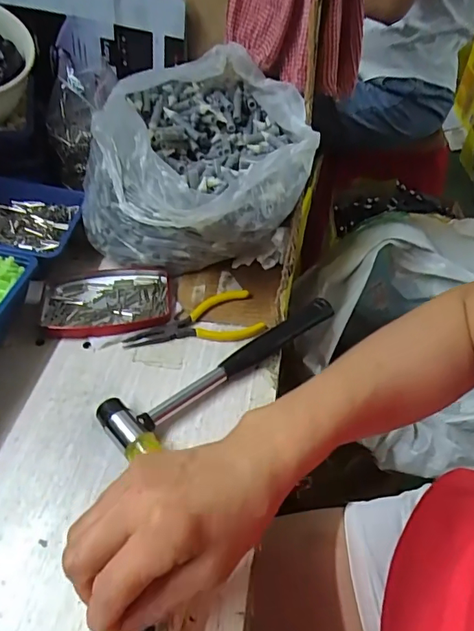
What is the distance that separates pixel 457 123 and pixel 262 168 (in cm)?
219.3

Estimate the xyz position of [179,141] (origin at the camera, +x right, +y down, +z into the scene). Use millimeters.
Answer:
(-61, -186, 512)

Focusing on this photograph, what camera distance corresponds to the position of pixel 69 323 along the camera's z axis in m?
0.449

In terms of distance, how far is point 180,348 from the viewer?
17.12 inches

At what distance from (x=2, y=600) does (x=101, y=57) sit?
1.896ft

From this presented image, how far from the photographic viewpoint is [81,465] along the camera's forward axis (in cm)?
35.2

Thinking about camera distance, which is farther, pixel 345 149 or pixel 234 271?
pixel 345 149

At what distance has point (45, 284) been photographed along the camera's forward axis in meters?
0.486

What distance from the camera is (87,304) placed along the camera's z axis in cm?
47.5

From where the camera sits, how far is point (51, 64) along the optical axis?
60.2 cm

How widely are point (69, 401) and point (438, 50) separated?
1070 millimetres

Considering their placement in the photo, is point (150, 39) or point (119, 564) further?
point (150, 39)

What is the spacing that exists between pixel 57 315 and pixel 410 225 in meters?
0.440

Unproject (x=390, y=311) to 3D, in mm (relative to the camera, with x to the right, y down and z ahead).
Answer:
(252, -7, 786)

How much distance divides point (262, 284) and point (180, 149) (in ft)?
0.558

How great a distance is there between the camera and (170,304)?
1.558ft

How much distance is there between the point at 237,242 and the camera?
0.460 meters

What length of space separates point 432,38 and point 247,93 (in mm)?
727

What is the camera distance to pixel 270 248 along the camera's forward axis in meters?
0.498

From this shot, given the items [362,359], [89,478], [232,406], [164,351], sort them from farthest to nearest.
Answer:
[164,351], [232,406], [89,478], [362,359]

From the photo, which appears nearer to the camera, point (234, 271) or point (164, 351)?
point (164, 351)

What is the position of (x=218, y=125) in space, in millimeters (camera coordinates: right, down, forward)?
(-20, -210, 527)

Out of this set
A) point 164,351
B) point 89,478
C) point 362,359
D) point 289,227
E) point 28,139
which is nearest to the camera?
point 362,359
